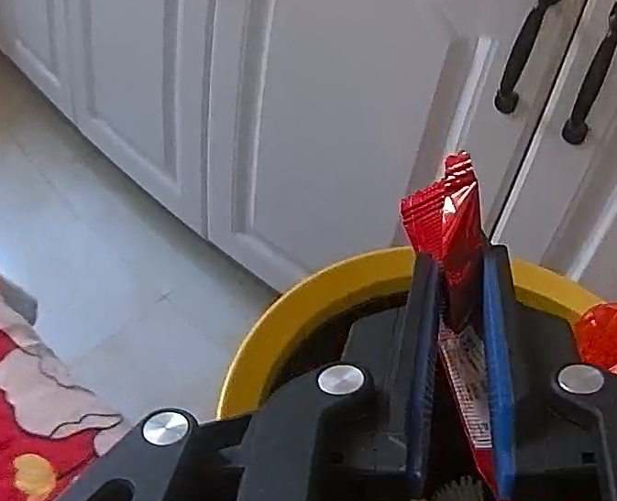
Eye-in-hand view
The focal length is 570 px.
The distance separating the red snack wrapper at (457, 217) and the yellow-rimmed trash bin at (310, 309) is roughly 195 mm.
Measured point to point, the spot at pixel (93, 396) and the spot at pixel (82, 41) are 829 mm apart.
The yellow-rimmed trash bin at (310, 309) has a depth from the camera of 304 mm.
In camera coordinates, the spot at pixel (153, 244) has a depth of 999 mm.
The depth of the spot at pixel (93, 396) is 214 mm.
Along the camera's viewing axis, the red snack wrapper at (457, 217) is 115 mm out.
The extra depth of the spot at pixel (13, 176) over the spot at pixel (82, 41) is 189 mm.
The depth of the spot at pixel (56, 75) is 1016 mm.
